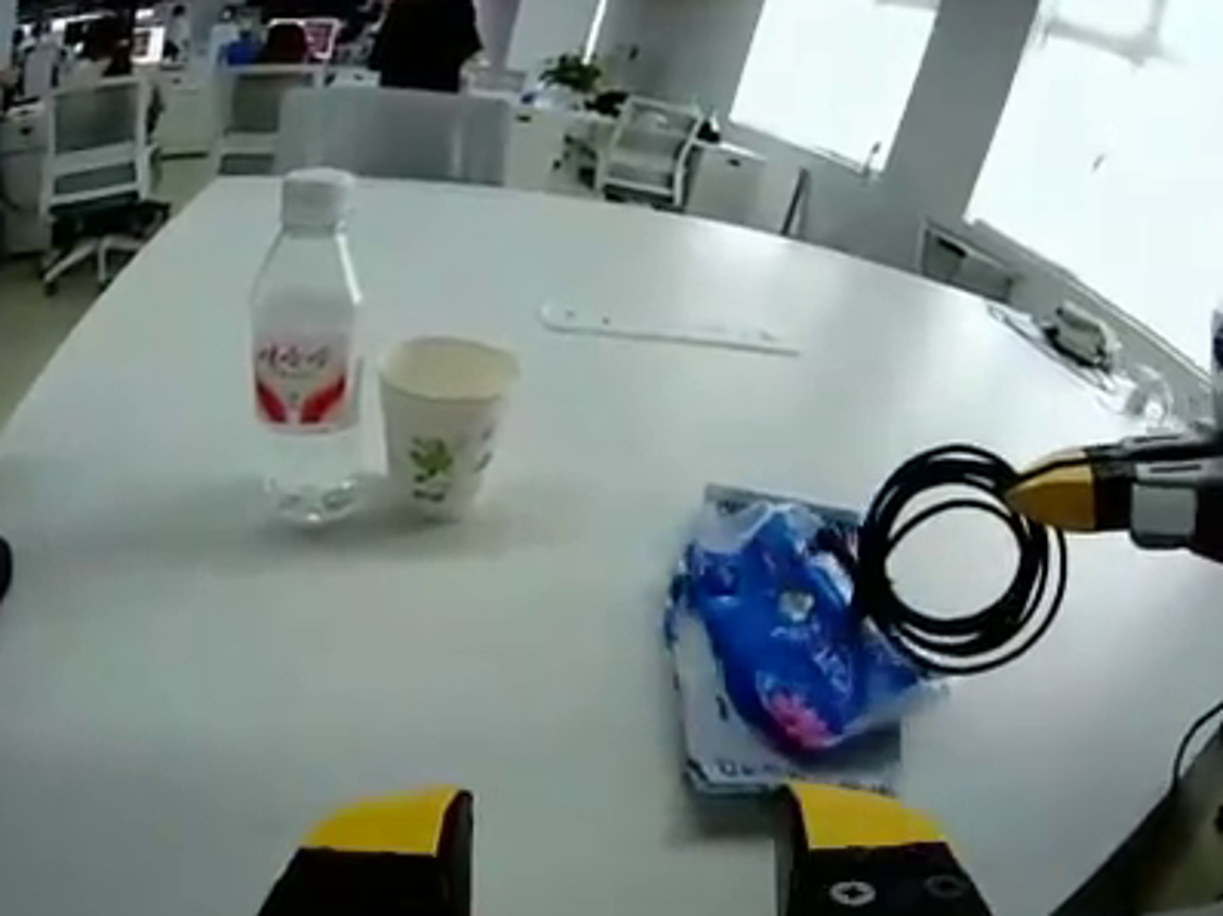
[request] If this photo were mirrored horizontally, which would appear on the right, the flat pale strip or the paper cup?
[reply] the paper cup
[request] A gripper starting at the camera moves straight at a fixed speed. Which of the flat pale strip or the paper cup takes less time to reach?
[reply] the paper cup
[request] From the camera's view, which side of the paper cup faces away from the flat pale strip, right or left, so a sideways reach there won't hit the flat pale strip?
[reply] left
